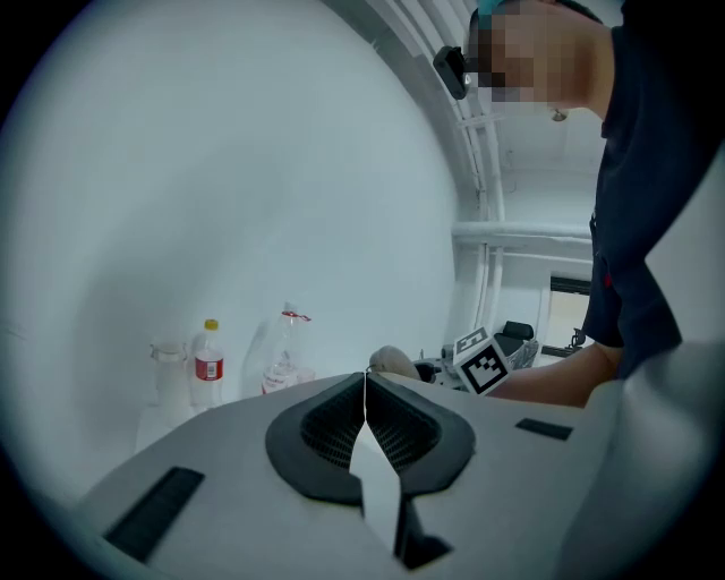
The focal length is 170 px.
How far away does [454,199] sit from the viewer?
1.72 metres

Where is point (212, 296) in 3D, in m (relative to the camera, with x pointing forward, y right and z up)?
(0.316, -0.350, -0.019)

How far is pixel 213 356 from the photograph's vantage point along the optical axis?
0.28 m

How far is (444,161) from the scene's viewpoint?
4.673ft

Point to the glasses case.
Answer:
(393, 361)

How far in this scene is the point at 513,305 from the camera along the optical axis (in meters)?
1.60

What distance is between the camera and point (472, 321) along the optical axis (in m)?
1.71

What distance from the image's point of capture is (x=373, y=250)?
0.76 meters

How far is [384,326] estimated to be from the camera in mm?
901

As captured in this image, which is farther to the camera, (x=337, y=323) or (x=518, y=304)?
(x=518, y=304)

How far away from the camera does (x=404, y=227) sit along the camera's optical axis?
950 millimetres

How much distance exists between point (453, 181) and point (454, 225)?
56.0 cm

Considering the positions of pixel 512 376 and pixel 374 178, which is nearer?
pixel 512 376

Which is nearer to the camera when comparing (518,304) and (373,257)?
(373,257)

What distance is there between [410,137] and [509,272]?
5.888 ft

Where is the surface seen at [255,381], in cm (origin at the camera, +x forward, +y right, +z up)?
(40.6, -31.3, -26.8)

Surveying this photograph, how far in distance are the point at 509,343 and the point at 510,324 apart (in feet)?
0.70

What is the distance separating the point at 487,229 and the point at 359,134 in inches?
60.24
